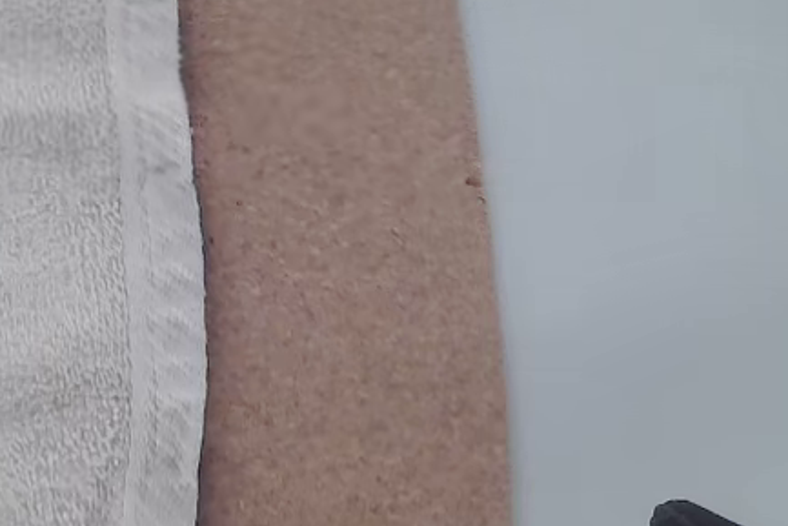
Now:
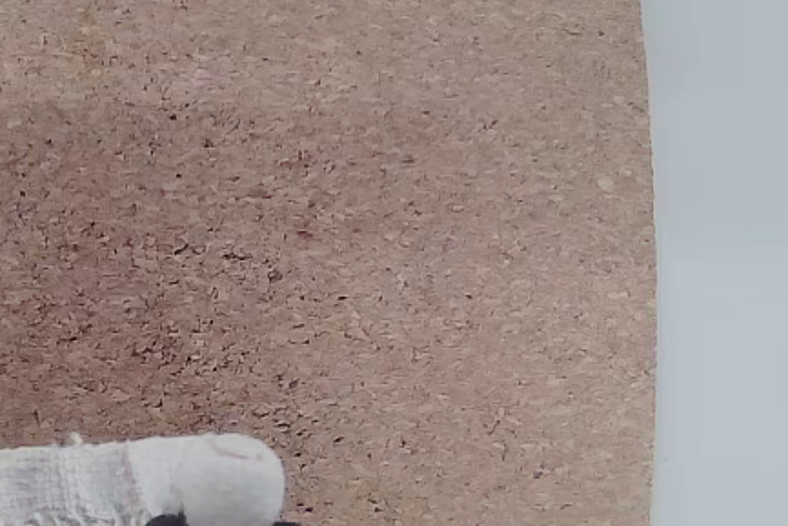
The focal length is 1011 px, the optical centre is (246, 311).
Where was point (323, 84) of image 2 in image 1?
out of view
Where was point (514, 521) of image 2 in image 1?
out of view
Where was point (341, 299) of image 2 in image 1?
out of view
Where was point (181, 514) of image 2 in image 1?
on the gripper
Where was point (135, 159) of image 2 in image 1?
out of view
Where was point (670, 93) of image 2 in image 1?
out of view
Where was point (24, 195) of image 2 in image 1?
out of view
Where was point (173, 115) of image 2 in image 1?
out of view
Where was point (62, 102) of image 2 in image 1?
out of view
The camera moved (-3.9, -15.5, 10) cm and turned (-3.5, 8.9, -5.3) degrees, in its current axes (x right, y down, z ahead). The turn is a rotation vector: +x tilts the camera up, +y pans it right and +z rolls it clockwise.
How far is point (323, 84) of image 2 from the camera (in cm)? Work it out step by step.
In image 1: out of view, so can't triangulate
Estimated depth ≈ 14.8 cm
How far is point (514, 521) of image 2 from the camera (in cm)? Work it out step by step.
In image 1: out of view, so can't triangulate
Estimated depth ≈ 14.7 cm
